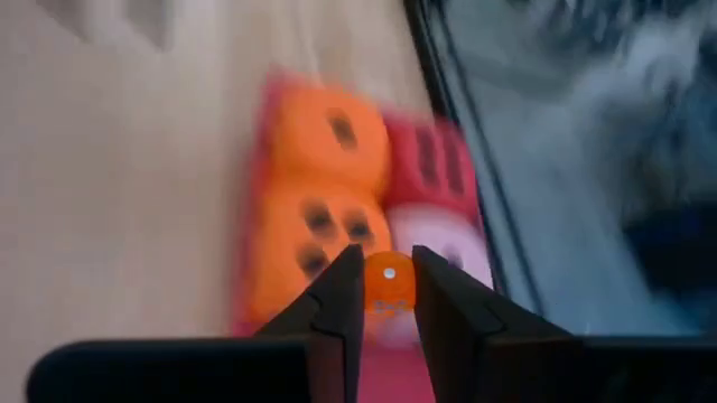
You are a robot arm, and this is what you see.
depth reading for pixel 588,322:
1.61 m.
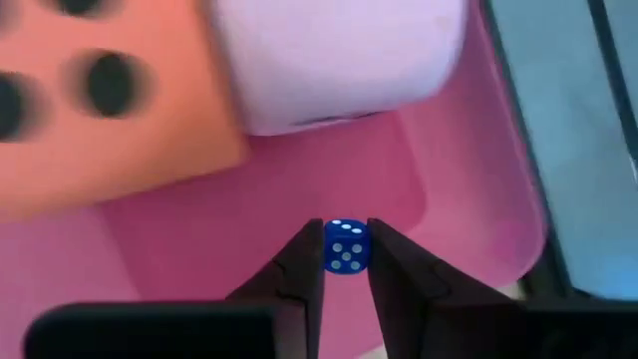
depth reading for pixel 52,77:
0.08 m.
